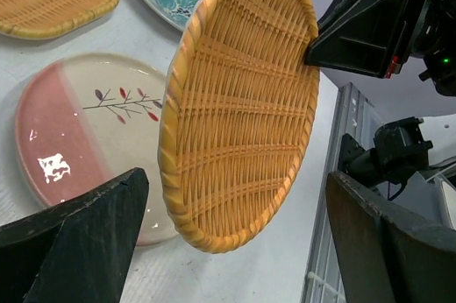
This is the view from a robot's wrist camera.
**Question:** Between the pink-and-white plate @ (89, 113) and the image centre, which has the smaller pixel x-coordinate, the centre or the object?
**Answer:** the object

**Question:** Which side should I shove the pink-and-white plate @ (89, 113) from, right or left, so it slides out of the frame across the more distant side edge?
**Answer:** left

